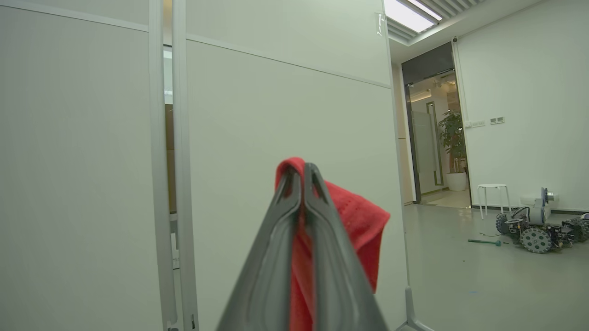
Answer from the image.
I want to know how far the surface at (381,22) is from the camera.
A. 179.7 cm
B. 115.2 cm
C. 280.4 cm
B.
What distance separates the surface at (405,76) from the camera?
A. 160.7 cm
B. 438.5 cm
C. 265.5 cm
B.
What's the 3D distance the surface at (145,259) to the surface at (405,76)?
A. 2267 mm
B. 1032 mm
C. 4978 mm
C.
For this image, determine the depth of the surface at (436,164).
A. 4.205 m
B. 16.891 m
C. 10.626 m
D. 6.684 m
A.
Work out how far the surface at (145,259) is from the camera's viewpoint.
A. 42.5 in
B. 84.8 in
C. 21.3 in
C.
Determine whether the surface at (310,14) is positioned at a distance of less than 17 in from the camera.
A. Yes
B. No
B.
